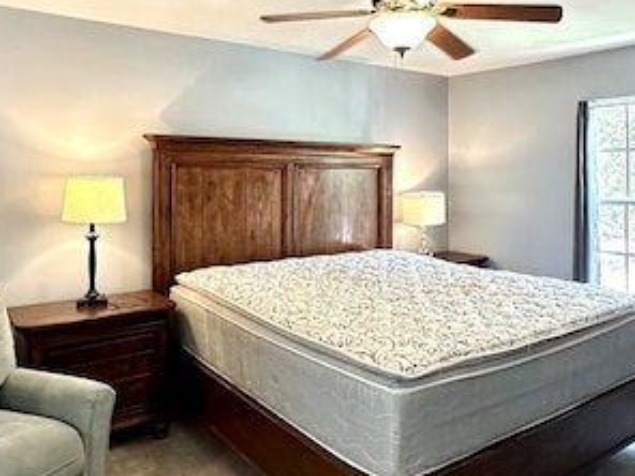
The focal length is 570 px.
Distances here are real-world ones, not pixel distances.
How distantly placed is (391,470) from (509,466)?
606 millimetres

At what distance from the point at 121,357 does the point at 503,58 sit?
12.0 feet

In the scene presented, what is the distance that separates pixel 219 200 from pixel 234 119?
62cm

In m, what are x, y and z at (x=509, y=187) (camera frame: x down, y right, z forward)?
(-0.47, 1.70, 4.98)

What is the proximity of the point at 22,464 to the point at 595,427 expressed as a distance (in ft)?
7.80

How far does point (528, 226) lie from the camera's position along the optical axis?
15.9ft

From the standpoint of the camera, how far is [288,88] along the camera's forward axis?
432cm

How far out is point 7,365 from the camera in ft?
8.45

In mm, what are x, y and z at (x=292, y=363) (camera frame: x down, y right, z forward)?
(499, -101, 2406)

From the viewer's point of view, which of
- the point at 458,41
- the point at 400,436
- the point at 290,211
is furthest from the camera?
the point at 290,211

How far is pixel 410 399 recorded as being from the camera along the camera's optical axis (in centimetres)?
195

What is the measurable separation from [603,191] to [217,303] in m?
3.17

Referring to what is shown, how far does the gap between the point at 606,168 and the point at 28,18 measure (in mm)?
4203

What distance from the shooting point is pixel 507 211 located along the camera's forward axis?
5.02 meters

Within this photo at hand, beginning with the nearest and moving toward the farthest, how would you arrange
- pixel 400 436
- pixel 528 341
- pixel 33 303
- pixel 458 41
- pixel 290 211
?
pixel 400 436, pixel 528 341, pixel 458 41, pixel 33 303, pixel 290 211

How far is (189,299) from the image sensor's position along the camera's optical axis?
3.34m

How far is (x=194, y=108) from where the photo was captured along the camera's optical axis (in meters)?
3.87

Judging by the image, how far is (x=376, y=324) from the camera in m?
2.49

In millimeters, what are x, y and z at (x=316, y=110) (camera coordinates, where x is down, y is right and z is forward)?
(-1056, -8, 4504)

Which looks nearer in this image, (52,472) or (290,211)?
(52,472)

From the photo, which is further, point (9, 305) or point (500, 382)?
point (9, 305)

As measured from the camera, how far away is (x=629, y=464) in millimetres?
3089

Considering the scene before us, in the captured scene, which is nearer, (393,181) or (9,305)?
(9,305)
